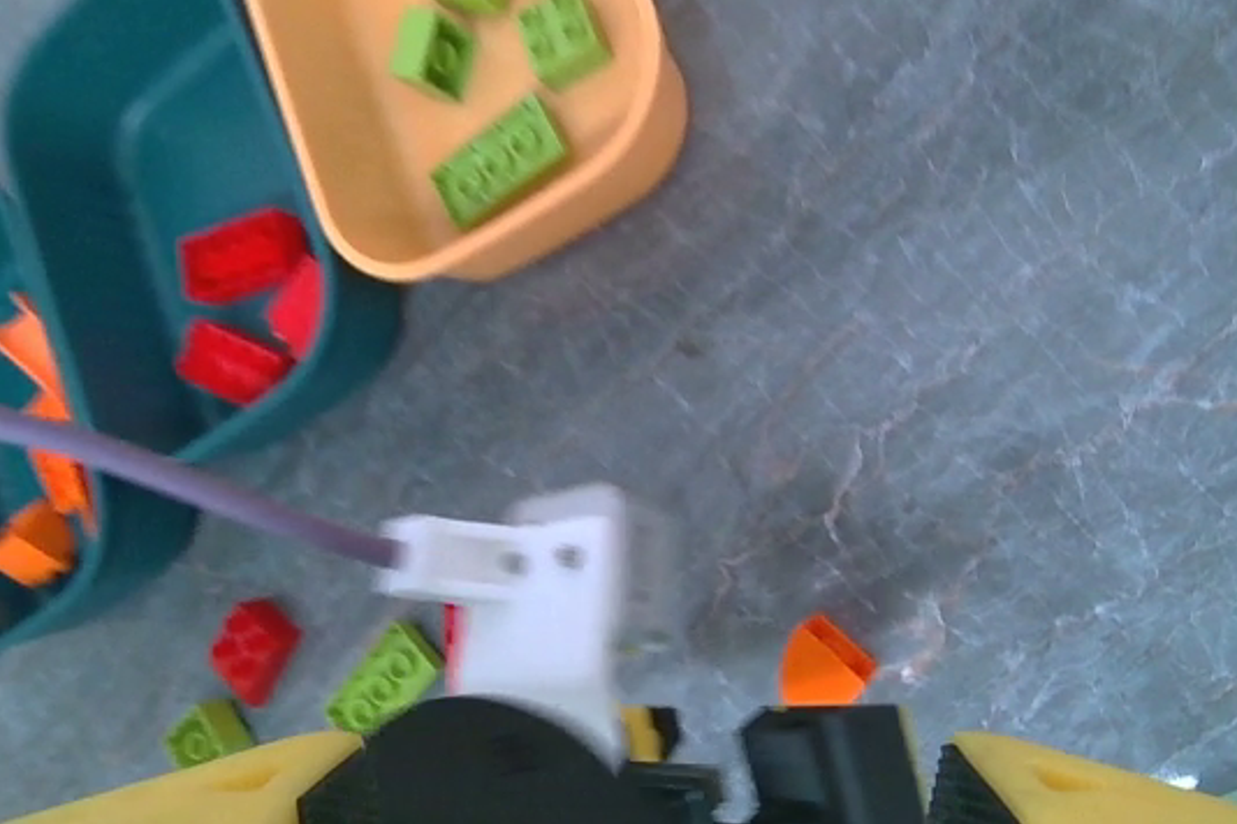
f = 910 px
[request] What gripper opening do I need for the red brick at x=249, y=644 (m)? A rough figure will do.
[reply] 0.04
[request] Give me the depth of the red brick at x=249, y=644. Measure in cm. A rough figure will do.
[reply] 45
